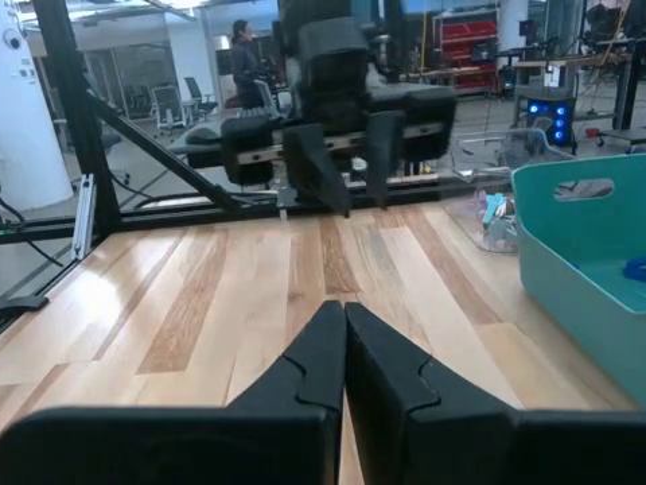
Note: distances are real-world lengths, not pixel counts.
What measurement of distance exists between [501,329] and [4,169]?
420.3cm

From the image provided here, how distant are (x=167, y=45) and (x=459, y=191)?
171.55 inches

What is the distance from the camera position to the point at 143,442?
3.4cm

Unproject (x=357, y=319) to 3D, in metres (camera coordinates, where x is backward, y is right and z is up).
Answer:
(-0.092, 0.007, -0.016)

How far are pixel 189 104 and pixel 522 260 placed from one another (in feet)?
14.824

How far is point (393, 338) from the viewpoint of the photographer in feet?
0.270

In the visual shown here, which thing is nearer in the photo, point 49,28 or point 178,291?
point 178,291

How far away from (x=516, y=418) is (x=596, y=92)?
4.790 metres

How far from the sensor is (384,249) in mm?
589

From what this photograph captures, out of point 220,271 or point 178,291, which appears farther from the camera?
point 220,271

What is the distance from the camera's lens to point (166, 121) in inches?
173.73

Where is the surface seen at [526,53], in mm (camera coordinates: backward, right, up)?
(-4042, 1846, 1717)

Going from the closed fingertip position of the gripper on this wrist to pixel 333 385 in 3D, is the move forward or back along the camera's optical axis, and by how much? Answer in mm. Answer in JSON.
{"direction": "back", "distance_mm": 44}

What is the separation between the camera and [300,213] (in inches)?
29.75

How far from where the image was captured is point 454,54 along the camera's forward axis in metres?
4.233

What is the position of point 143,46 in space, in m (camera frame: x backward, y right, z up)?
(-4.188, -1.756, 1.909)

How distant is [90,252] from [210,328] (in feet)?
1.145

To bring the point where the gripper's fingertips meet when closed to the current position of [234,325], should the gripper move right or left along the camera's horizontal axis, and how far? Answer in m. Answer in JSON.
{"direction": "left", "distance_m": 0.097}

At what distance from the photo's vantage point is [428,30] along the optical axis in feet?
13.725

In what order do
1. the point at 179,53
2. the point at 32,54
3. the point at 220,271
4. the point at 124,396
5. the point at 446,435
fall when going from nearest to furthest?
the point at 446,435
the point at 124,396
the point at 220,271
the point at 32,54
the point at 179,53

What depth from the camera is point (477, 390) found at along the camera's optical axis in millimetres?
65

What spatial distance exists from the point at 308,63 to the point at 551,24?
4.470m

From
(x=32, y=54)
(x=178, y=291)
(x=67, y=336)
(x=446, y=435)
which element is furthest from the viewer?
(x=32, y=54)

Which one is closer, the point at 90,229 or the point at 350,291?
the point at 350,291

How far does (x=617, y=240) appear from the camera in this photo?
479 millimetres

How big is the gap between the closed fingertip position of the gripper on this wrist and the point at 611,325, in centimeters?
27.5

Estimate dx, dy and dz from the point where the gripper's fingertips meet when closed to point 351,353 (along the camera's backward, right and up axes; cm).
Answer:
(2.4, 0.0, -0.2)
